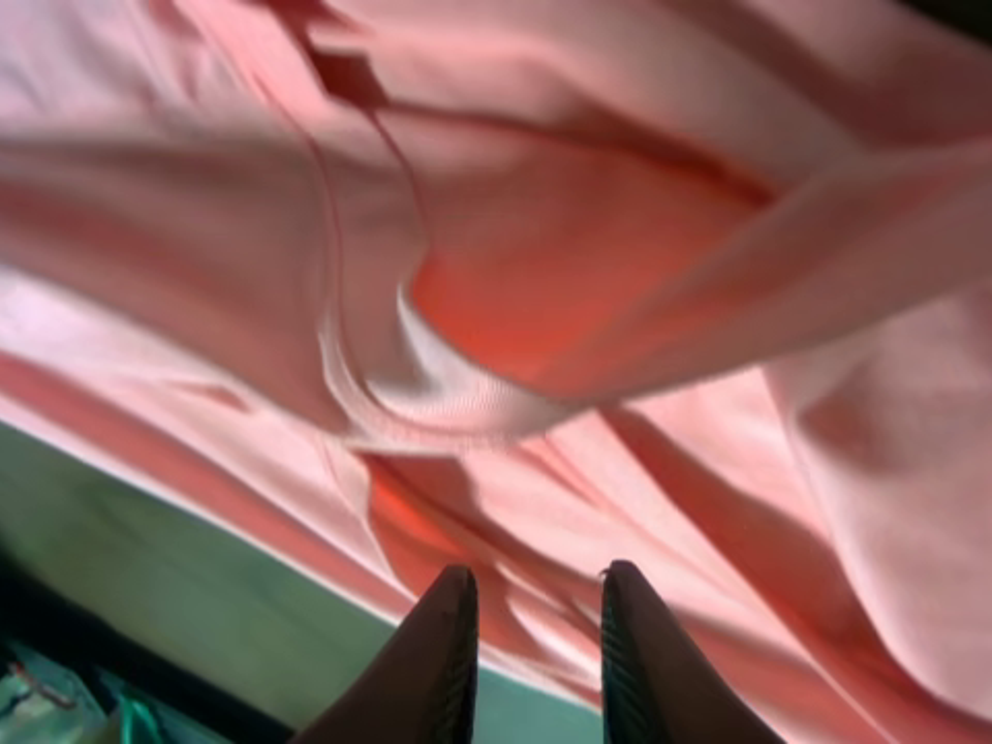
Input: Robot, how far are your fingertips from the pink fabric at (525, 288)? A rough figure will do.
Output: 0.06 m
